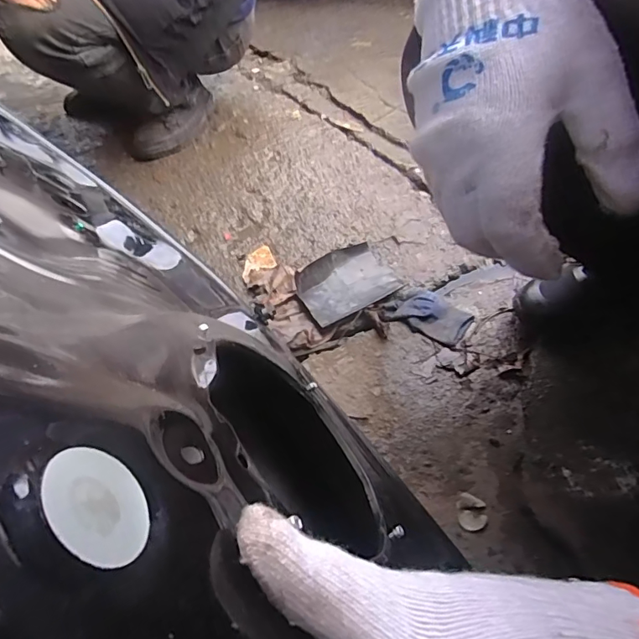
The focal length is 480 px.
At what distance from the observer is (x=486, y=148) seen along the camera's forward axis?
222 millimetres

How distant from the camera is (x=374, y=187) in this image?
2.824 feet

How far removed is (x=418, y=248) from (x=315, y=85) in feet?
2.054

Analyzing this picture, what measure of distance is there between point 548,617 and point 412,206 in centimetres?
72.8

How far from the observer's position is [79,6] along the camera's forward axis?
2.271 ft

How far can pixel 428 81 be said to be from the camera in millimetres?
243

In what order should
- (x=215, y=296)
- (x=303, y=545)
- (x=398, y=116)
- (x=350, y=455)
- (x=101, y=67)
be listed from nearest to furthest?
(x=303, y=545), (x=350, y=455), (x=215, y=296), (x=101, y=67), (x=398, y=116)

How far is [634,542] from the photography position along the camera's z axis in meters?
0.414

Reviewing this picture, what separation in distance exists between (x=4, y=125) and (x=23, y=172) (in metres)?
0.083

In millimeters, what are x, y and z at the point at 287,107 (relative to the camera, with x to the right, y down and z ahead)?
(-73, -478, 1077)

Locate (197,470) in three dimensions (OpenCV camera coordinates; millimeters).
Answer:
(-42, 52, 164)

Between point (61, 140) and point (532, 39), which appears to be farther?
point (61, 140)

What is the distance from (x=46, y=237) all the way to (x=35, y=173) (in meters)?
0.132

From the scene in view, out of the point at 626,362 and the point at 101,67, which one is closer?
the point at 626,362

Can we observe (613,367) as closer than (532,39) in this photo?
No

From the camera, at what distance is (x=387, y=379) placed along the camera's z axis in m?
0.582

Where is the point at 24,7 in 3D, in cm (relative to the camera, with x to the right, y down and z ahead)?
(-41.0, -43.4, 66.4)

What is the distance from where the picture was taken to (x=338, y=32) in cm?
134.5

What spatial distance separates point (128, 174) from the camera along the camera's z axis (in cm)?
94.4

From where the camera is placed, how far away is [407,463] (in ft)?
1.649

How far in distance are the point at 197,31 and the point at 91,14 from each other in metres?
0.173

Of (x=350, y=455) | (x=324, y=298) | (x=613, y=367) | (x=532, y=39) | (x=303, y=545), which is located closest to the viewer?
(x=303, y=545)

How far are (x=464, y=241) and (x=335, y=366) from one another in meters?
0.354
